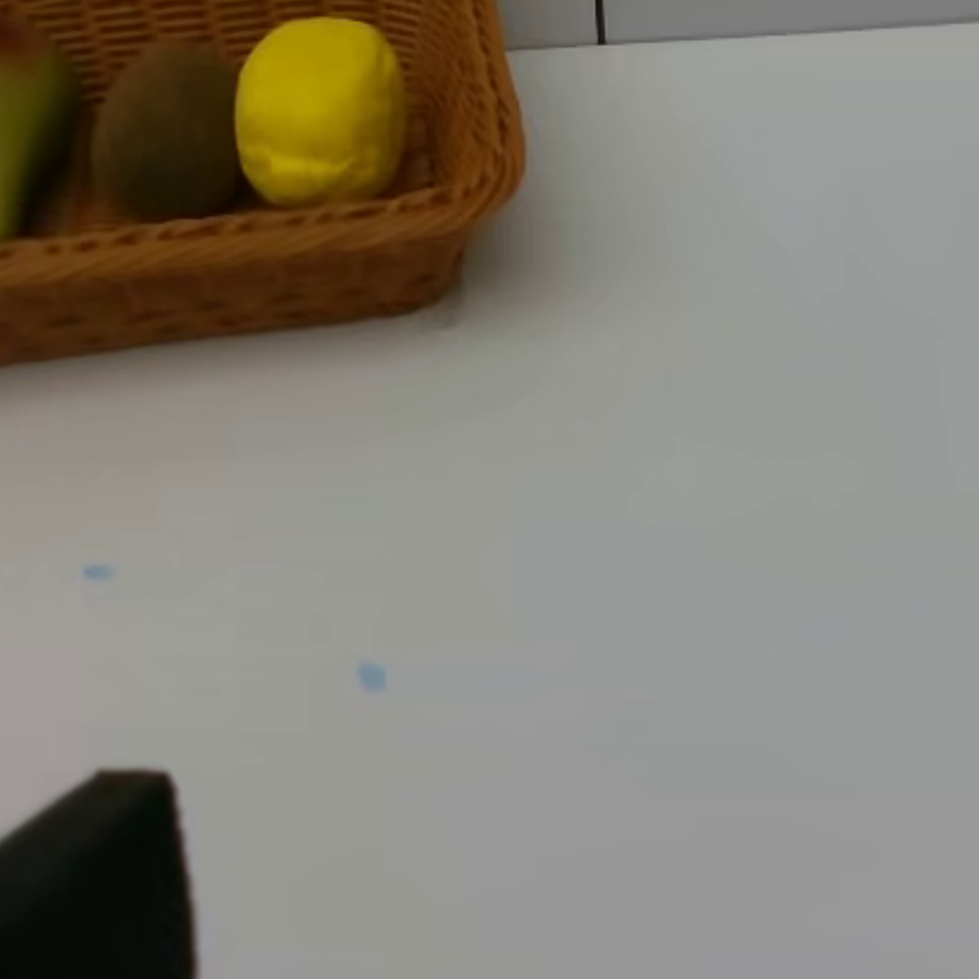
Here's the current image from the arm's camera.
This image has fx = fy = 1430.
Q1. Is the tan basket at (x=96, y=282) still farther away than 70 cm along the line the tool tip is pointing? Reply YES or NO.
A1. NO.

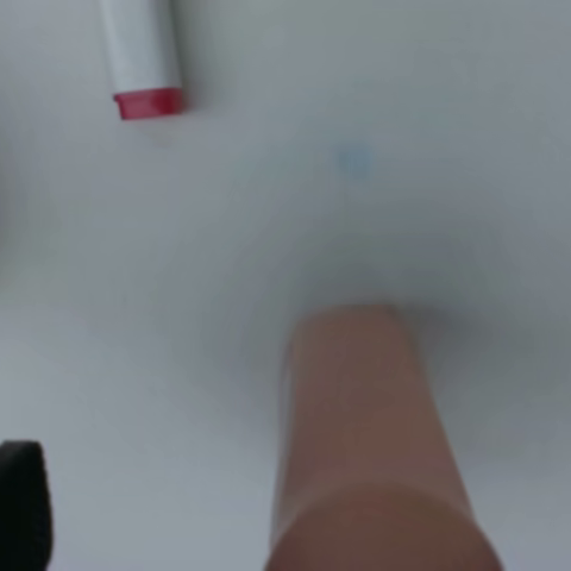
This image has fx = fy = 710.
Q2. Is the pink-white marker still farther away than 10 cm along the line the tool tip is pointing? Reply YES or NO.
A2. NO.

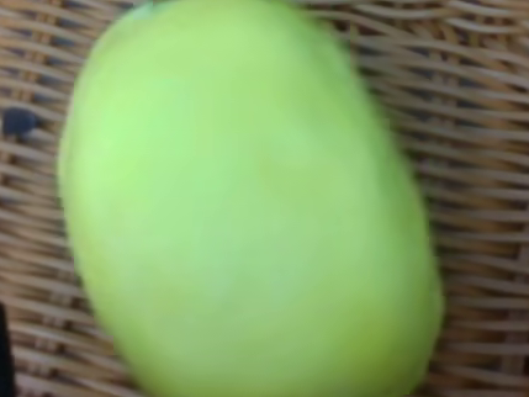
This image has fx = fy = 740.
Q3. Is the orange-tan basket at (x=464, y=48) still farther away than 20 cm along the line the tool tip is pointing? Reply YES or NO.
A3. NO.

